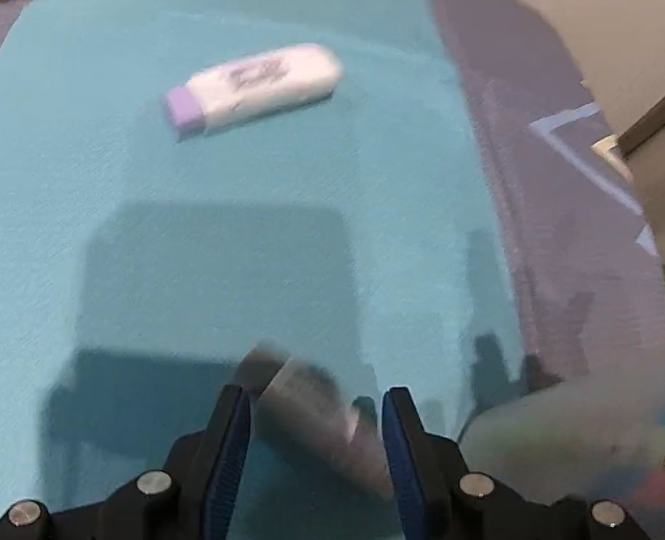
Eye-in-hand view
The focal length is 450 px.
camera to point [201, 416] longer than camera to point [262, 114]? no
Which has more distance from the camera: point [569, 481] or point [609, 334]? point [609, 334]
Can you tell if the teal cloth seen at [173, 250] is closer to the camera than point [73, 498]? no
